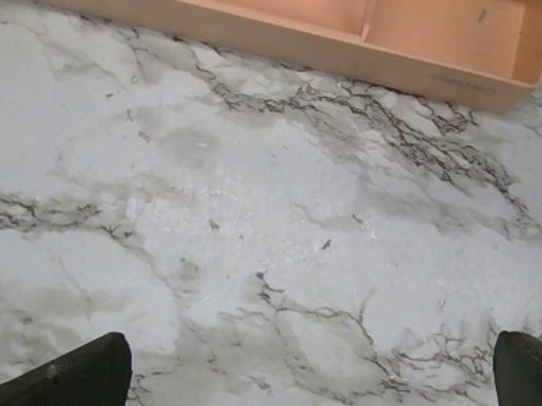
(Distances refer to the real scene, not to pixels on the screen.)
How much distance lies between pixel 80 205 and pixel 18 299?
0.05 meters

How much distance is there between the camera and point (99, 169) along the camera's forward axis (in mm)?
314

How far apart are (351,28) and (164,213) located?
0.405 feet

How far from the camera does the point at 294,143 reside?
1.034ft

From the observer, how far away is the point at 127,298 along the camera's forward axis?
30.5cm

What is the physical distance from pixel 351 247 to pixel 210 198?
0.07 metres

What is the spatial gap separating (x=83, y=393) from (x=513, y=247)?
9.61 inches

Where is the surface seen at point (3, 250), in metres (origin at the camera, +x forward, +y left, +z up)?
(0.309, 0.125, -0.023)

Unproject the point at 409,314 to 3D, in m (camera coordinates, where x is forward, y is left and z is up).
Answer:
(0.302, -0.069, -0.055)

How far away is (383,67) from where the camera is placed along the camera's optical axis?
0.30 meters

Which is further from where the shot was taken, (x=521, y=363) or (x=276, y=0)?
(x=276, y=0)

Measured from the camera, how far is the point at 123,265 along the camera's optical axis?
30.8 cm

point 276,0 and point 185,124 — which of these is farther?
point 185,124

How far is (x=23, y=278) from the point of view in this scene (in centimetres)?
30.7

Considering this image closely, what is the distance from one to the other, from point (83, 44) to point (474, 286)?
0.741 feet

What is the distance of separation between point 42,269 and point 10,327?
0.100 ft

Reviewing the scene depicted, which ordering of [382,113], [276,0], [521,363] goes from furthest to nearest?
[382,113]
[276,0]
[521,363]

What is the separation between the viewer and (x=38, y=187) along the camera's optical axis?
31.4 centimetres

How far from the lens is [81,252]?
309 mm

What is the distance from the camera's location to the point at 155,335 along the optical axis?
0.30 metres

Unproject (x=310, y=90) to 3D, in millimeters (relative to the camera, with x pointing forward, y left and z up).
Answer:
(319, -20, 55)

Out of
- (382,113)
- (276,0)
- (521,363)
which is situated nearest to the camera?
(521,363)

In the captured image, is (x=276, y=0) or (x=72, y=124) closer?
(x=276, y=0)
